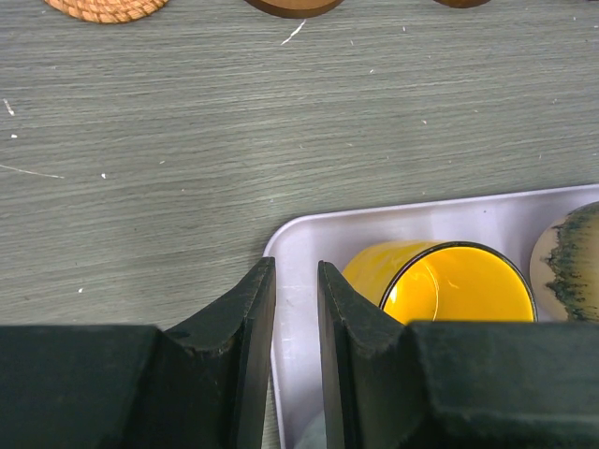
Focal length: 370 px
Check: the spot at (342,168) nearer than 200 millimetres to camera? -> nope
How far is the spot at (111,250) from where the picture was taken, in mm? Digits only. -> 229
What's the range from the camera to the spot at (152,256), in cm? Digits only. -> 23.3
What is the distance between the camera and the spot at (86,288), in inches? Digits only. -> 8.9
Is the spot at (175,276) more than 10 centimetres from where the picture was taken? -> yep
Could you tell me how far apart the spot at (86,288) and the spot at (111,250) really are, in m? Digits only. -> 0.028
